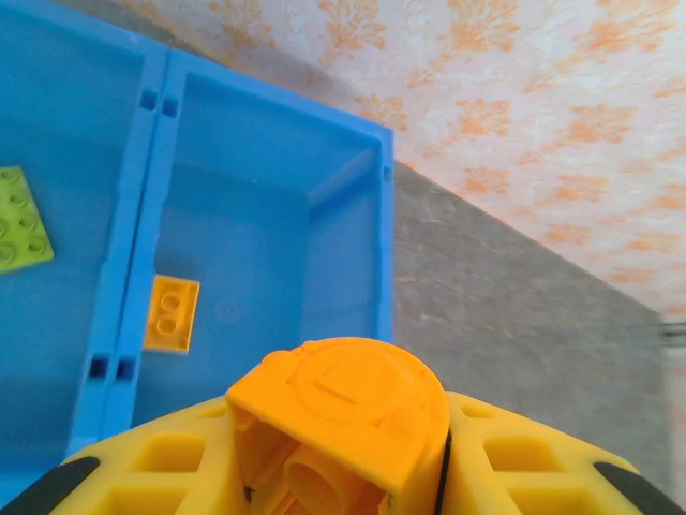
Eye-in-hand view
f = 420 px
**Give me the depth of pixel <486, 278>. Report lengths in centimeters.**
Roughly 48.0 cm.

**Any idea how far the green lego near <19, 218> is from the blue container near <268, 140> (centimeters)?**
Roughly 16.3 cm.

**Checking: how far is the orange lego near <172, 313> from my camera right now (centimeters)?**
Roughly 28.3 cm.

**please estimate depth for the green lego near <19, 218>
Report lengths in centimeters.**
Roughly 25.8 cm.

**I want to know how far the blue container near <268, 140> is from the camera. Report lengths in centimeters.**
Roughly 29.5 cm.

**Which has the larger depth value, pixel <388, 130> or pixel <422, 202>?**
Pixel <422, 202>.

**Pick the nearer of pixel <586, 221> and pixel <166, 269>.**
Pixel <166, 269>.

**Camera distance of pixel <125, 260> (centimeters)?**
Roughly 19.6 cm.

